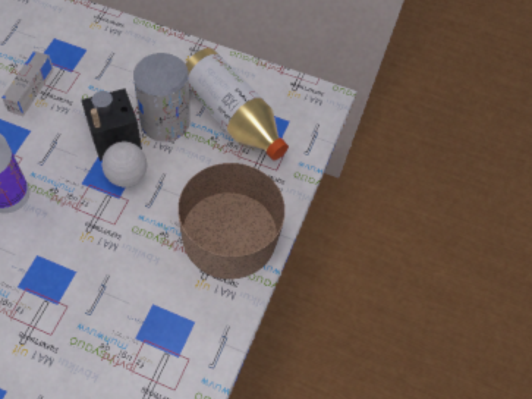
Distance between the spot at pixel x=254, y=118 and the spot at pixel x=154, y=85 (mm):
142
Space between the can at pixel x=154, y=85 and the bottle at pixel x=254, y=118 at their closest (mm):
14
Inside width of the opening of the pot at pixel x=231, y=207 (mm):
132
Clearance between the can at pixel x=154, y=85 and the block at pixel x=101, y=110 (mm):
9
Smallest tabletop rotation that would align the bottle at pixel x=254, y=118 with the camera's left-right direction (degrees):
51
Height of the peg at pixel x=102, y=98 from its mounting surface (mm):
21
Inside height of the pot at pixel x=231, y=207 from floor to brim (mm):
71
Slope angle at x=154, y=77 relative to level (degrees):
0
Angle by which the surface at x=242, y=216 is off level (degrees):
0
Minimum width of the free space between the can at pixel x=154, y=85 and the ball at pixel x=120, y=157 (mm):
40
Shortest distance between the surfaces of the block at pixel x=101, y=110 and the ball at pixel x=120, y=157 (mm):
7
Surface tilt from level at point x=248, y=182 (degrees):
88
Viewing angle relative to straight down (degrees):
31
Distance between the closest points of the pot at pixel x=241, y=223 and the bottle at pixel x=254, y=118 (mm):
53
